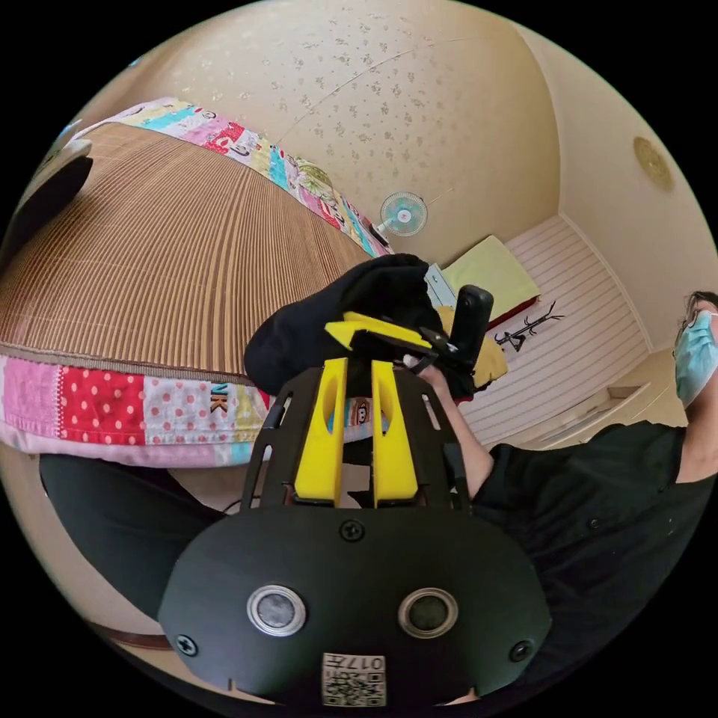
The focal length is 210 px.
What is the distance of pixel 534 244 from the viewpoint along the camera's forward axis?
2.20 meters

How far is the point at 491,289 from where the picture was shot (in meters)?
2.33

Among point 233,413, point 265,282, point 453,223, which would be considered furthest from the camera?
point 453,223

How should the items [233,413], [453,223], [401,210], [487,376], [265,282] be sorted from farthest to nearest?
1. [453,223]
2. [401,210]
3. [487,376]
4. [265,282]
5. [233,413]

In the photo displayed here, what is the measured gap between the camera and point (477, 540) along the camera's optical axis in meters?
0.04

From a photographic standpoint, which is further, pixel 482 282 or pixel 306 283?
pixel 482 282

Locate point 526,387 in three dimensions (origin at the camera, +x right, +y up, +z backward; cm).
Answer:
(230.5, -27.7, -244.0)

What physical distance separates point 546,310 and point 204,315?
11.326ft

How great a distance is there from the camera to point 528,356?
7.902 feet

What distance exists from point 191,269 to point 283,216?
51.3cm

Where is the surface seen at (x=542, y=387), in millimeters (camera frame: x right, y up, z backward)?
(2506, -263, -2296)

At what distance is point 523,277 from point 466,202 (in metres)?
1.19

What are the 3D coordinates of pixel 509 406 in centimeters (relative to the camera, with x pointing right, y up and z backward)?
(212.0, -55.1, -257.7)

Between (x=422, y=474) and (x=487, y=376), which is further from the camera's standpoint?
(x=487, y=376)

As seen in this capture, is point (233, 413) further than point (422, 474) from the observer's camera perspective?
Yes

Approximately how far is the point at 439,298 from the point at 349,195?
1.66 metres

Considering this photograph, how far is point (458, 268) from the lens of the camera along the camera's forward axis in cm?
257.3

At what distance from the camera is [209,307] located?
0.30 meters

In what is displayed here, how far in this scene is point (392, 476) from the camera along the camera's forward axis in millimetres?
67

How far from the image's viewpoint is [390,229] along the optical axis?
1.69 metres

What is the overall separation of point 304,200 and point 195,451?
1.23 m

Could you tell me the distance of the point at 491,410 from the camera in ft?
8.95

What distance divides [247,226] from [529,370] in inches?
130.42
